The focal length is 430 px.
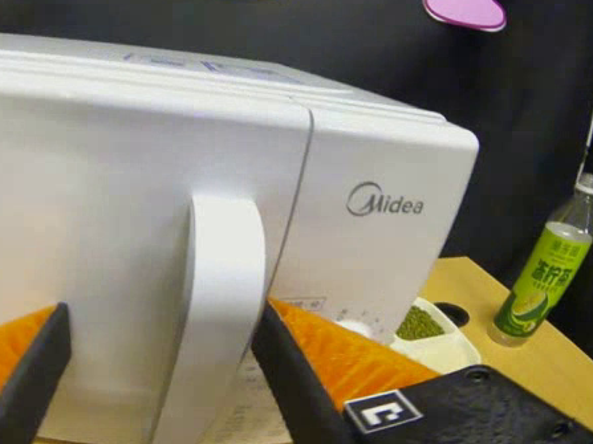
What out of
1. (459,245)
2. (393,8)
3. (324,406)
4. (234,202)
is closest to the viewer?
(324,406)

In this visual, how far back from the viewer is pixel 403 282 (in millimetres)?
155

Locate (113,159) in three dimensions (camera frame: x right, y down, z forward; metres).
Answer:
(-0.047, -0.017, 0.100)

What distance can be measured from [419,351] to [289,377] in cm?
29.0

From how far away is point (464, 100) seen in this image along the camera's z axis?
587mm

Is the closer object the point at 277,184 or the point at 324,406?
the point at 324,406

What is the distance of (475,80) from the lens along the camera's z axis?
0.581 meters

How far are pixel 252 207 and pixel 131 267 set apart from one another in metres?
0.041

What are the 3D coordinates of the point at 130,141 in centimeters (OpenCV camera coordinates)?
(-4.1, -2.3, 9.9)

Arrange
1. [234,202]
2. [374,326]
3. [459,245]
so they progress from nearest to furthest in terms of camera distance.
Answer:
1. [234,202]
2. [374,326]
3. [459,245]

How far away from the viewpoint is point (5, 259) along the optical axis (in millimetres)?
105

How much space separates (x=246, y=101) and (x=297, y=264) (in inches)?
2.37

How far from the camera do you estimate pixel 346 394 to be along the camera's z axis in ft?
0.311

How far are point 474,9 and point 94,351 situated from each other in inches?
26.13

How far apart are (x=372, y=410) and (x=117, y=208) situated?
87 millimetres

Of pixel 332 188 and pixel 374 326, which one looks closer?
pixel 332 188

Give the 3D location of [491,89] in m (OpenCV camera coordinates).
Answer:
(0.321, -0.206, 0.594)

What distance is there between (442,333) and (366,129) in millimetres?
344

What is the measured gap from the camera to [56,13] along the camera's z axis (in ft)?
1.267

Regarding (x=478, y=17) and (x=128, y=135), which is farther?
(x=478, y=17)

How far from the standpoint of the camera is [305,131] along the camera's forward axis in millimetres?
113

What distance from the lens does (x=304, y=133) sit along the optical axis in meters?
0.113

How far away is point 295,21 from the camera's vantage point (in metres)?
0.478
